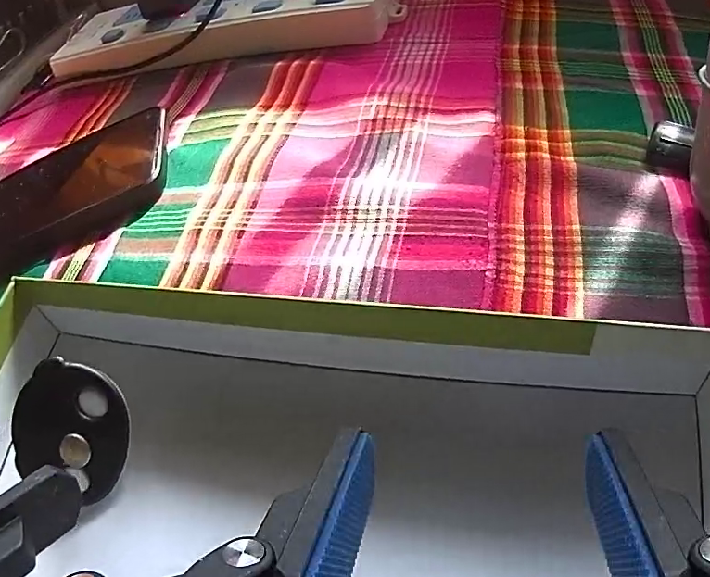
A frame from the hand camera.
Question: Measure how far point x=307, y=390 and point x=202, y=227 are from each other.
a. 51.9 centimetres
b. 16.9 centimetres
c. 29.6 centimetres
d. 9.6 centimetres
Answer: d

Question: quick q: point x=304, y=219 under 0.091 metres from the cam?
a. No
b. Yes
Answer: a

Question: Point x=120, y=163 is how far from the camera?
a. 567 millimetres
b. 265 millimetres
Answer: b

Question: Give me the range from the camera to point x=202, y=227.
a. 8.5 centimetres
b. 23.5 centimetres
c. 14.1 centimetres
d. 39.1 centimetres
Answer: b

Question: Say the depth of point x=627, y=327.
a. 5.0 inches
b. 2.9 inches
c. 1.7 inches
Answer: a

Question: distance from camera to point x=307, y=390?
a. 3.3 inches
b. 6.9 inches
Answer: b

